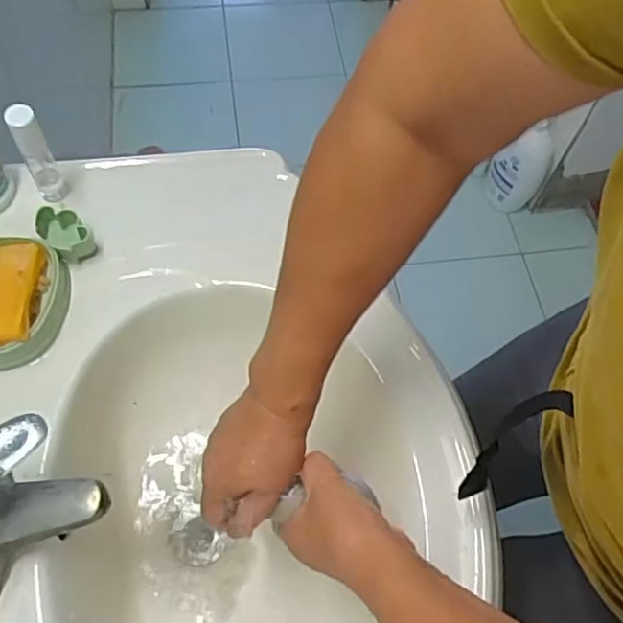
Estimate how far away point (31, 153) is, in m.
0.582
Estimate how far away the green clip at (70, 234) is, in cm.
60.6
